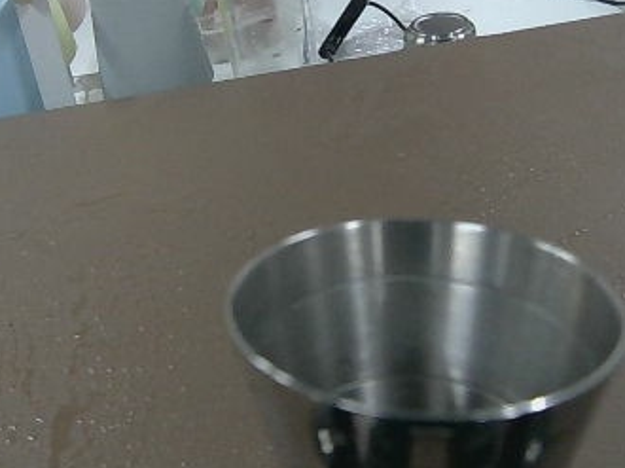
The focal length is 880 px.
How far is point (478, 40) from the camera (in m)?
0.53
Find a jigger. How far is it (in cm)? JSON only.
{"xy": [432, 359], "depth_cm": 21.9}
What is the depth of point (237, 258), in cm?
36.8
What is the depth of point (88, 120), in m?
0.50
